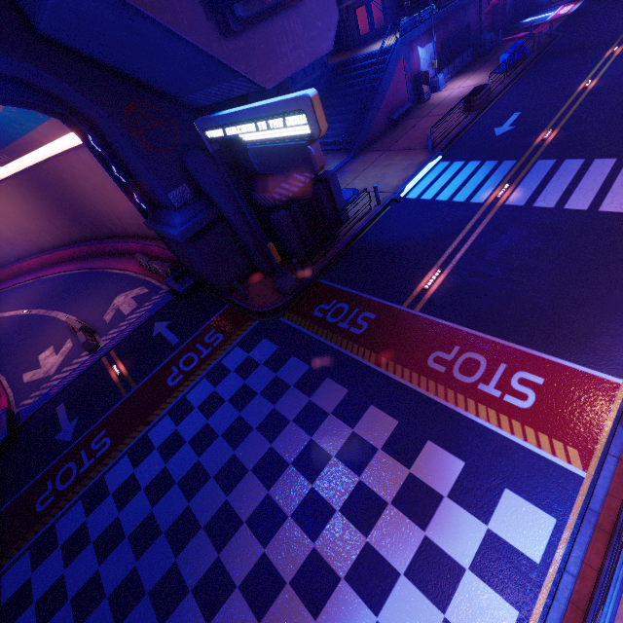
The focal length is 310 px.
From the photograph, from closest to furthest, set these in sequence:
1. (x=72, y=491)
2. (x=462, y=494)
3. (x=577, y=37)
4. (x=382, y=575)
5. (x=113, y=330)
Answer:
1. (x=382, y=575)
2. (x=462, y=494)
3. (x=72, y=491)
4. (x=113, y=330)
5. (x=577, y=37)

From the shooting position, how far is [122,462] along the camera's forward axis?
1108cm

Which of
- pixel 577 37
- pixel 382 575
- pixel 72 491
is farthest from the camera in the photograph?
pixel 577 37

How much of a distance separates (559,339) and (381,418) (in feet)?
17.7

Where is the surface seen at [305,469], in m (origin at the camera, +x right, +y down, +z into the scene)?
(-0.18, 4.40, 8.66)

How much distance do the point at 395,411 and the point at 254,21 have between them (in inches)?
429

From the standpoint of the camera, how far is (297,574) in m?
7.09

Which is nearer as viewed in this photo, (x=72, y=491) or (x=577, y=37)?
(x=72, y=491)

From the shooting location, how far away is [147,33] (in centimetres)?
788

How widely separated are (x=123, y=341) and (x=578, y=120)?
26312 mm

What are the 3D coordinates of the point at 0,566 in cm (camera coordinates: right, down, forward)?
(-994, 813, 995)

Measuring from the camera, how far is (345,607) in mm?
6434

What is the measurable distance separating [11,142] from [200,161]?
16.9 metres

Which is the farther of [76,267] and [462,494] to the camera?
[76,267]

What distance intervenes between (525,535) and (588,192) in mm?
12685

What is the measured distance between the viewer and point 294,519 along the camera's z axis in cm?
790

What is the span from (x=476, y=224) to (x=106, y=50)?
14.2 m

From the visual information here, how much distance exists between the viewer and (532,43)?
25.9 metres

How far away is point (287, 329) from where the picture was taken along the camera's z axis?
12805 millimetres

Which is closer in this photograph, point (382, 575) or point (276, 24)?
point (382, 575)

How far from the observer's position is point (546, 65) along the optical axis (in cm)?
2214

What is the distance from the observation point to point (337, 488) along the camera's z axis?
8.04 m

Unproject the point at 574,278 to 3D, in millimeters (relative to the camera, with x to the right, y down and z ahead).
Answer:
(8255, -1022, 9766)
